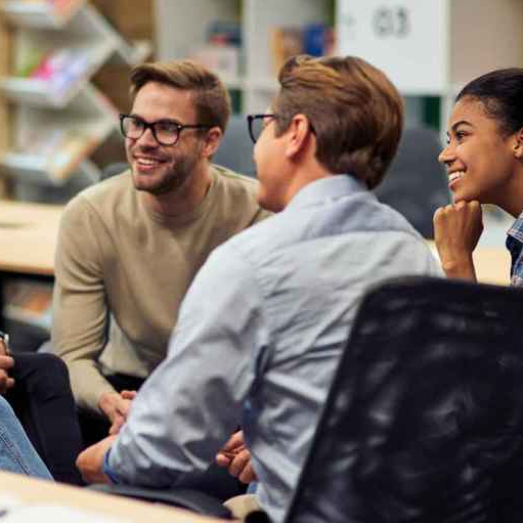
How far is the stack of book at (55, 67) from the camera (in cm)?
659.8
